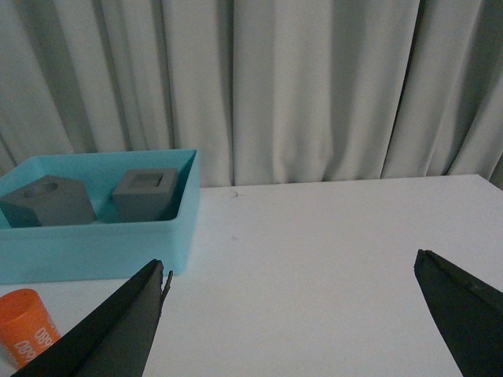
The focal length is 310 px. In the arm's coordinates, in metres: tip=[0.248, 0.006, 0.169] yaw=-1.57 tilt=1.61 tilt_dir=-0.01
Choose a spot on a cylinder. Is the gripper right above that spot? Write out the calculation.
Cylinder: at (23, 334)
Spot straight below the gripper: below the image
Gap right in the image ≈ -0.245 m
Gap up in the image ≈ 0.133 m
Image right, in the arm's axes = (cos(yaw), sin(yaw)) = (cos(-1.57), sin(-1.57)) = (0.001, -1.000)
Image up, in the arm's axes = (-sin(yaw), cos(yaw)) = (1.000, 0.001)
Move = gap right * image right + gap up * image up = -0.245 * (0.001, -1.000) + 0.133 * (1.000, 0.001) = (0.133, 0.245) m
New position = tip + move = (0.248, 0.006) + (0.133, 0.245) = (0.381, 0.251) m
Distance to move = sqrt(0.133^2 + 0.245^2) = 0.279 m
Lined up (within 0.02 m)? 0.279 >= 0.02, so no
